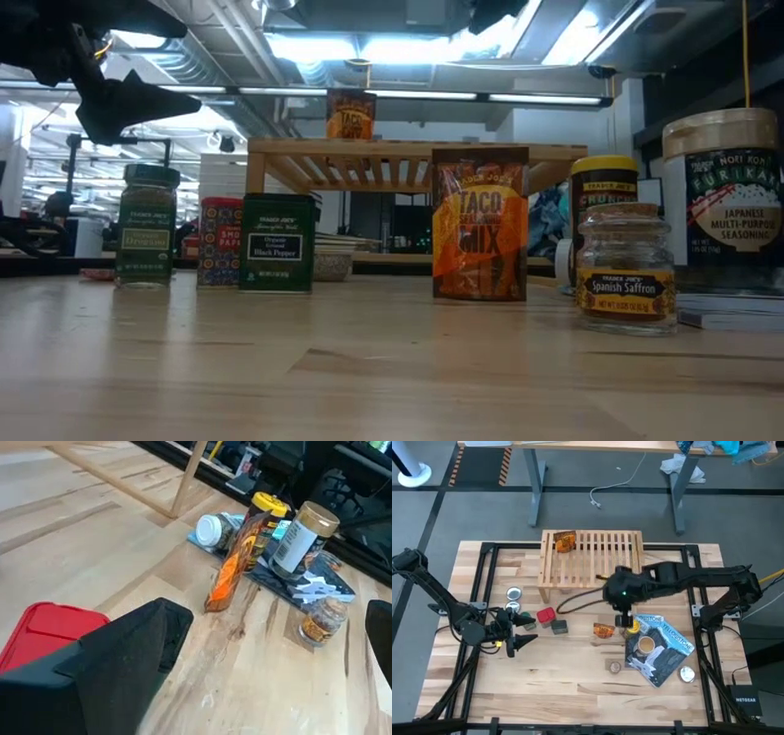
Which way should the end effector shift to line up with the red-capped jar at pixel 322,621, left or right? Reply in plain English.
Right, I think.
vertical gripper-frame offset to the red-capped jar at pixel 322,621, in inches? Reply in plain English.
Jog 5.9 inches down.
